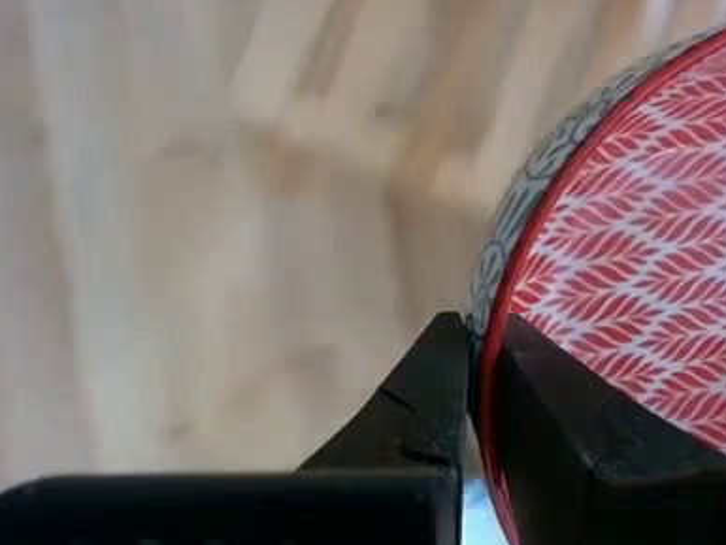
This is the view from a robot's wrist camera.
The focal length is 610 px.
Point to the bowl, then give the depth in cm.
column 700, row 264, 13.6 cm
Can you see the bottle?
nope
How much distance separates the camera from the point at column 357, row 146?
approximately 37.7 cm
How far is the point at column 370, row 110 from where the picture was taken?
approximately 37.8 cm
